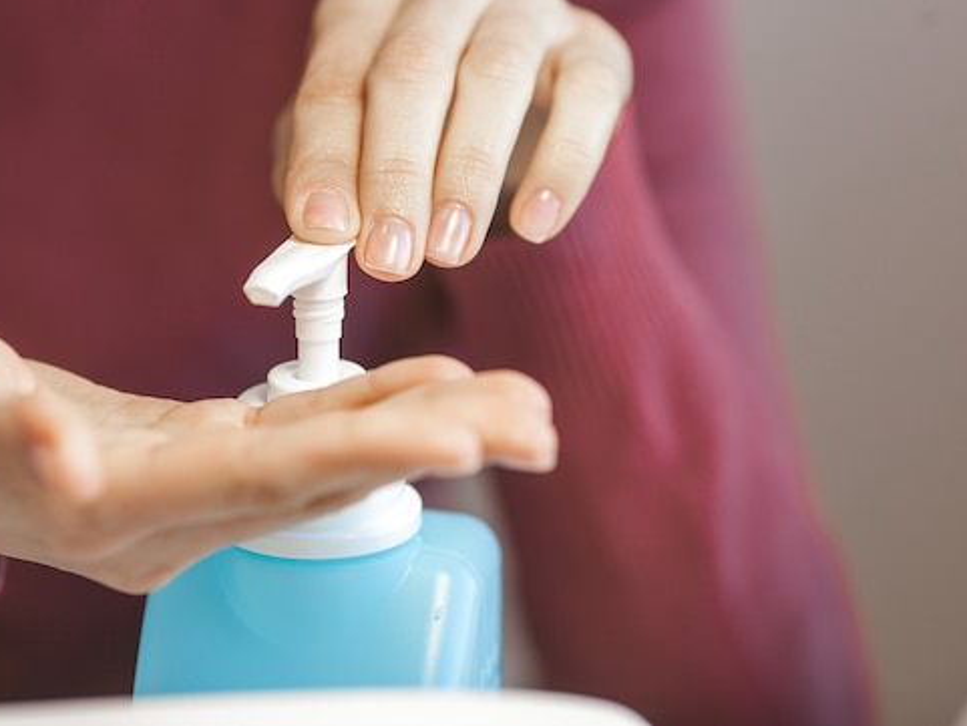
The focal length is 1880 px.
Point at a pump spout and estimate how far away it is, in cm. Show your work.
Pixel: (308, 302)
Endpoints: (292, 238), (328, 383)
Apparent size = √((328 − 292)² + (383 − 238)²) = 149 px
Real size ≈ 3.3 cm
Depth = focal length × real size / apparent size = 1880 × 3.3 / 149 = 41.6 cm
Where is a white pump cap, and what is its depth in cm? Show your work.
Pixel: (322, 371)
Endpoints: (290, 238), (354, 556)
Apparent size = √((354 − 290)² + (556 − 238)²) = 324 px
Real size ≈ 7.2 cm
Depth = focal length × real size / apparent size = 1880 × 7.2 / 324 = 41.8 cm
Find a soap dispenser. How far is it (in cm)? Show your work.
Pixel: (328, 564)
Endpoints: (324, 246), (332, 684)
Apparent size = √((332 − 324)² + (684 − 246)²) = 438 px
Real size ≈ 9.9 cm
Depth = focal length × real size / apparent size = 1880 × 9.9 / 438 = 42.5 cm
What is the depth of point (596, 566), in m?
0.586
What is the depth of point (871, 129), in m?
0.608
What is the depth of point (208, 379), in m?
0.605
